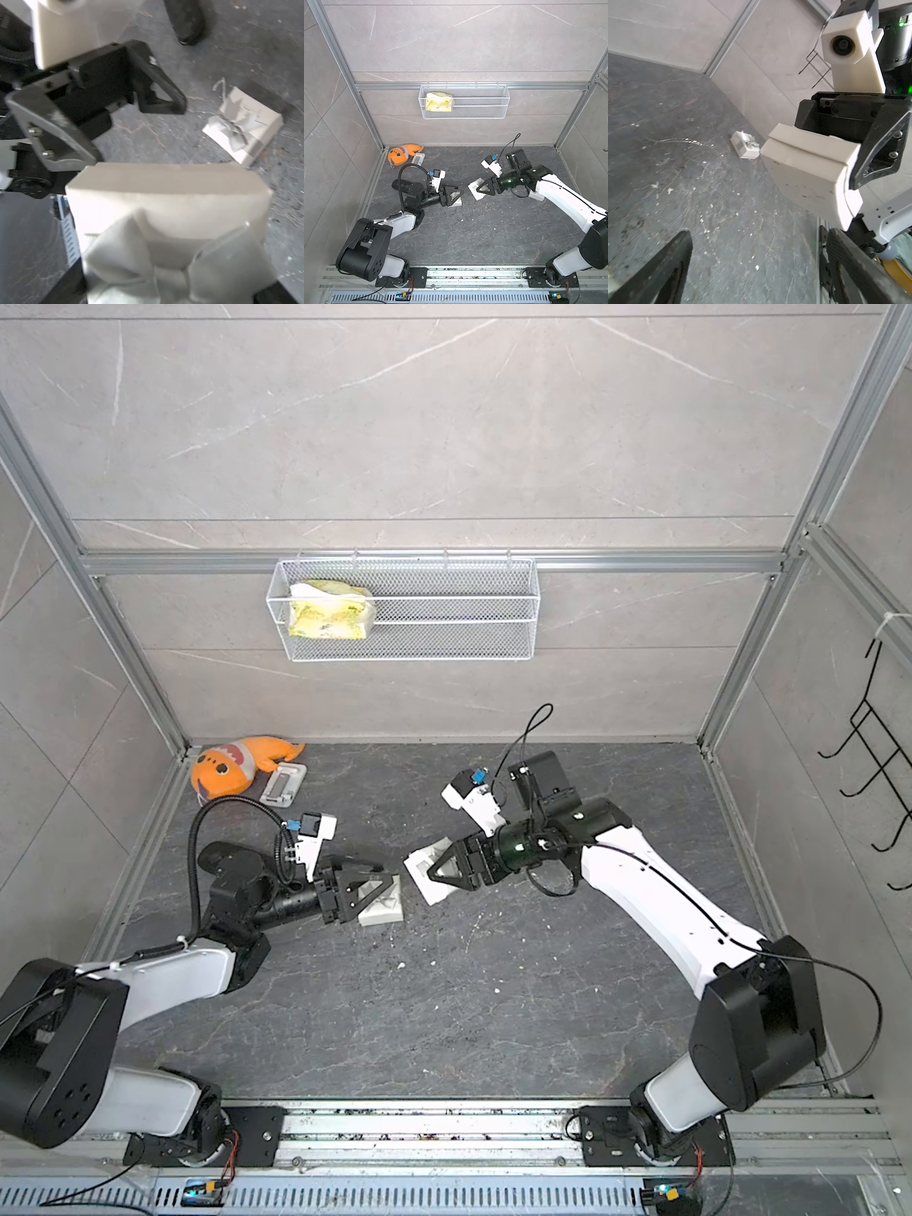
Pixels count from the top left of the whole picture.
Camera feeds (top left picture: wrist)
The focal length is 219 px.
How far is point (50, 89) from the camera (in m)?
0.175
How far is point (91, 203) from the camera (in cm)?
8.1
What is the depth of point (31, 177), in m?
0.392
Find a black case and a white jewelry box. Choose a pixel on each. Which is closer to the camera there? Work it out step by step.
Black case: pixel (184, 12), depth ≈ 40.4 cm
White jewelry box: pixel (169, 197), depth ≈ 7.6 cm
Compare the depths: 7.6 < 40.4
Closer to the camera: white jewelry box
